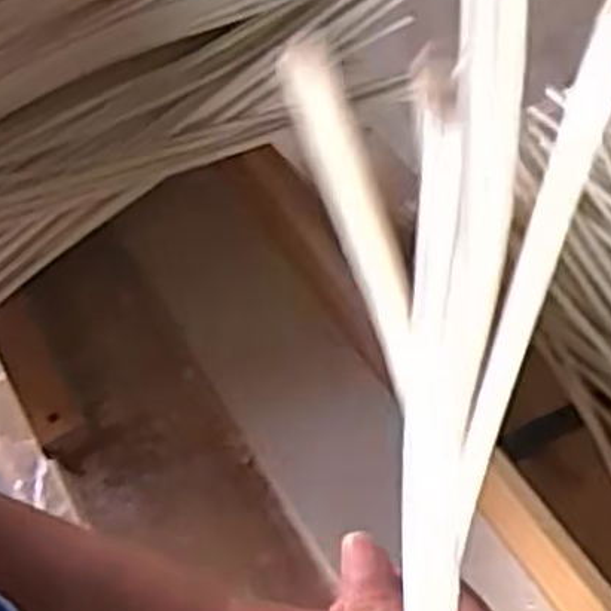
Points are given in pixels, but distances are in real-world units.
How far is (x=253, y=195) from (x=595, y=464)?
1.041 ft

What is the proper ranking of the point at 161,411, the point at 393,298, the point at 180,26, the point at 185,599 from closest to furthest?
the point at 393,298 → the point at 185,599 → the point at 161,411 → the point at 180,26

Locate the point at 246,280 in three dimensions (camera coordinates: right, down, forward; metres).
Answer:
(-0.043, -0.019, 0.762)

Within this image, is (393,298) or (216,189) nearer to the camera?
(393,298)

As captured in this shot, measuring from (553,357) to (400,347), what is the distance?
2.124ft

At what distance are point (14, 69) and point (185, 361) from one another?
247 millimetres

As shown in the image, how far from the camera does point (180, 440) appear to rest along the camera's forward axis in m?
0.70

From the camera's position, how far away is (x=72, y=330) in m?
0.78

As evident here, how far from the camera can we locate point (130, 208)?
30.12 inches

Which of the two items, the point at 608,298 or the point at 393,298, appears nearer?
the point at 393,298

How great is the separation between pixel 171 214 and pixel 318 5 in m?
0.22

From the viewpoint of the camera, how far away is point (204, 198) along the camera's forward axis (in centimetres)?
76.7

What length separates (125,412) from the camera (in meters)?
0.73

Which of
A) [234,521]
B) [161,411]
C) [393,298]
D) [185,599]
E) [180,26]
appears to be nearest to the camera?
[393,298]

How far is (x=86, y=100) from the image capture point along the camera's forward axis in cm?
78.5

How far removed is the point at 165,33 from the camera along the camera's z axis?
812 millimetres

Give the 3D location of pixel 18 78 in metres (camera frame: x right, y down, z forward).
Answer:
(-0.211, -0.167, 0.755)

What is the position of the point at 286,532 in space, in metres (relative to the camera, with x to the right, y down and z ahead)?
(-0.012, 0.138, 0.652)

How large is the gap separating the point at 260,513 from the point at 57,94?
1.160ft

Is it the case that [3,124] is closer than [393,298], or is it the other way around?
[393,298]

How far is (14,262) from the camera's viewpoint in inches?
28.48

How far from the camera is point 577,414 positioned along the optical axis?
2.705 feet

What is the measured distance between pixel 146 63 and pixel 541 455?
1.397 ft
